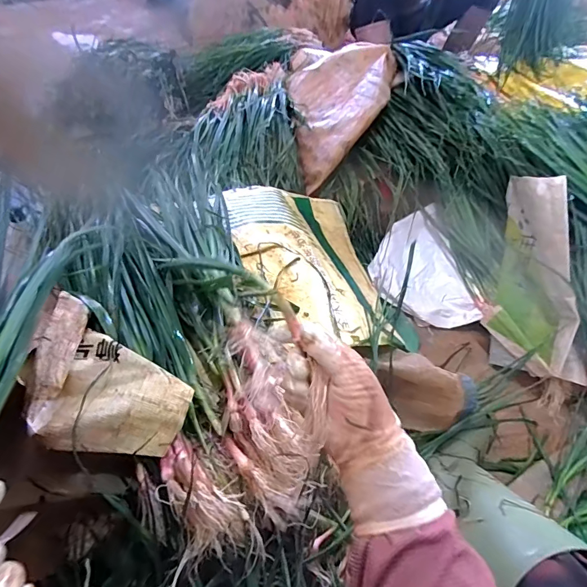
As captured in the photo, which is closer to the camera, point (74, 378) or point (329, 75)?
point (74, 378)

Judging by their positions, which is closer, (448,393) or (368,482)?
(368,482)

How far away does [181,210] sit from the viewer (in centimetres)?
69.2

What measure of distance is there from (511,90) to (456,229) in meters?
0.669

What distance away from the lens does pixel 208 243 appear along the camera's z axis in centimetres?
62.1

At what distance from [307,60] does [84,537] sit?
124.4 centimetres

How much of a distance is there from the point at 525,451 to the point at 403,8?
1533 millimetres

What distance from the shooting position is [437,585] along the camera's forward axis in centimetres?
24.4

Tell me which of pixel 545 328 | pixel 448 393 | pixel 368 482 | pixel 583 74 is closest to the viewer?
pixel 368 482

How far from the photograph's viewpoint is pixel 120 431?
0.430 metres

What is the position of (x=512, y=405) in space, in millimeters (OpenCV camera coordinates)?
(430, 221, 795)

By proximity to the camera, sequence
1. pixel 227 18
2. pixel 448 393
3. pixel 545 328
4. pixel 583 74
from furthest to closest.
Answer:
pixel 227 18, pixel 583 74, pixel 545 328, pixel 448 393

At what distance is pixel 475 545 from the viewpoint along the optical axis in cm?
47.4

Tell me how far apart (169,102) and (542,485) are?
141.3cm

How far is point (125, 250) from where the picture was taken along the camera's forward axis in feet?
1.908

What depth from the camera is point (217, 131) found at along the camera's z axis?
3.417 feet

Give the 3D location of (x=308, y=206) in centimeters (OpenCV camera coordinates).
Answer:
(3.5, -20.2, 93.8)

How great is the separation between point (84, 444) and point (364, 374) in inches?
12.01

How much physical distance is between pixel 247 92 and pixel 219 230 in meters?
0.637

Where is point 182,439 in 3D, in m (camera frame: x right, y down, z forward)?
(-0.132, 0.173, 0.480)

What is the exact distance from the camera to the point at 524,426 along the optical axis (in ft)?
2.485

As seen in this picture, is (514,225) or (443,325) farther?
(443,325)

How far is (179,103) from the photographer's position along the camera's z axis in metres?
1.356
